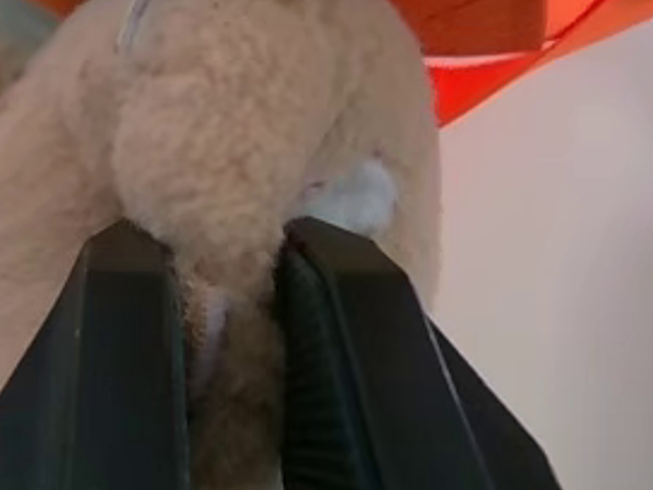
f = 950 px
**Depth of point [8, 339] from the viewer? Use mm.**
92mm

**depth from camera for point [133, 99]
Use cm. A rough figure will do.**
9cm

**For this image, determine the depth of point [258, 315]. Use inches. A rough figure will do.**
3in

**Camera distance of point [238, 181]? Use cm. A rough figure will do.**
8cm

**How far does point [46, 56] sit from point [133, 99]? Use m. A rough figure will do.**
0.02m

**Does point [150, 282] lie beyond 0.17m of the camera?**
no

